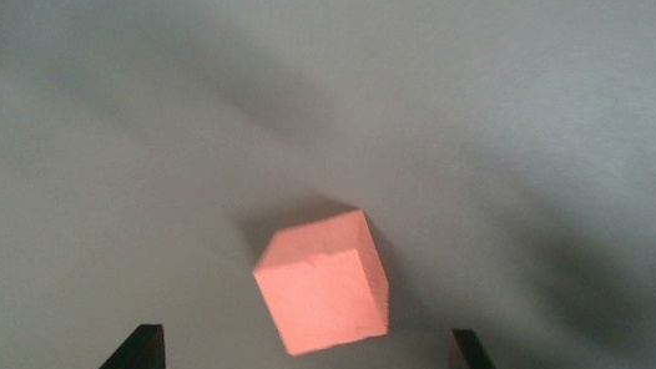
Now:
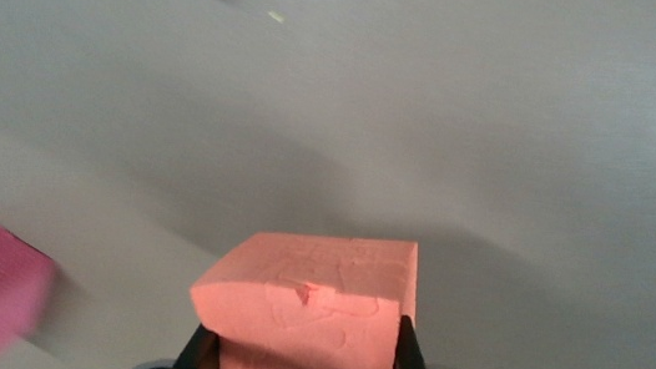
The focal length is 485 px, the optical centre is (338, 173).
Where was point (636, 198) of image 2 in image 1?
out of view
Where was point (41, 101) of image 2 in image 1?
out of view
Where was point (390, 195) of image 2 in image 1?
out of view
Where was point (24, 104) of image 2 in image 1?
out of view
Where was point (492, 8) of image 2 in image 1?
out of view
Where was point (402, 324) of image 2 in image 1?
on the gripper
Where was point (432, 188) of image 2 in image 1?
out of view
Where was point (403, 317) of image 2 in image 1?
on the gripper
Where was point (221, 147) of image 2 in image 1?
out of view
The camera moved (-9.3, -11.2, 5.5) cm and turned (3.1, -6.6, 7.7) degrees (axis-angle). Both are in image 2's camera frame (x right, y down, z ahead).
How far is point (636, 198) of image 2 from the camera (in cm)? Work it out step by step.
In image 1: out of view, so can't triangulate
Depth ≈ 22.6 cm
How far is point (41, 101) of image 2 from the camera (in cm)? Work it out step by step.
In image 1: out of view, so can't triangulate
Depth ≈ 26.9 cm
